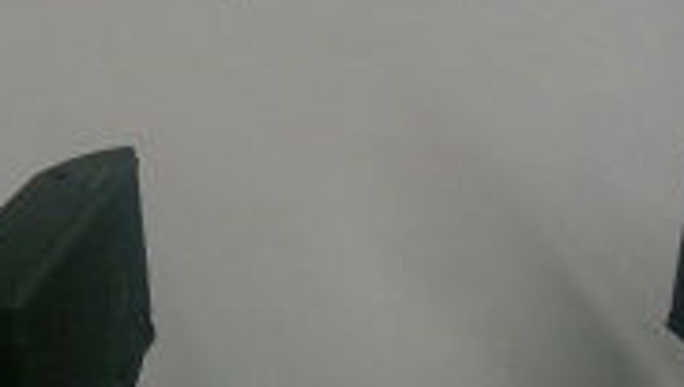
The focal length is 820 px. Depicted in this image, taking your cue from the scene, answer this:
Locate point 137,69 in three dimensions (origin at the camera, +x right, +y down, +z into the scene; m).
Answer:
(-0.046, -0.028, 0.187)

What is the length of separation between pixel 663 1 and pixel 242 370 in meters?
0.11

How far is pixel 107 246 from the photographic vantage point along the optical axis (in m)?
0.09

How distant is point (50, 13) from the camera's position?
20.2 centimetres

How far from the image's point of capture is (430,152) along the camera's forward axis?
0.16m

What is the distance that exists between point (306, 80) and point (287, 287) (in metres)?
0.04

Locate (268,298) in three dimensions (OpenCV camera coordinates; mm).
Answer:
(-14, 20, 156)

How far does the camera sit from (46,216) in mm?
85

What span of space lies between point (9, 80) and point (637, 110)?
0.14 m

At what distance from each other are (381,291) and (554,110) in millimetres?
47

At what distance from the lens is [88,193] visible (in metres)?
0.09

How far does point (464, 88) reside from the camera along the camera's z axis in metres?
0.16

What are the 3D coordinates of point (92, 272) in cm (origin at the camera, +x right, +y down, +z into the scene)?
(-2.6, 0.8, 8.5)

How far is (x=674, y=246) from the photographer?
0.14 metres

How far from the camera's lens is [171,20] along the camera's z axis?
0.623ft

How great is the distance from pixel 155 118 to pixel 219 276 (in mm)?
42

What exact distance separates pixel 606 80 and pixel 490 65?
0.074 ft

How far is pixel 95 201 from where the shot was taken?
0.09 m
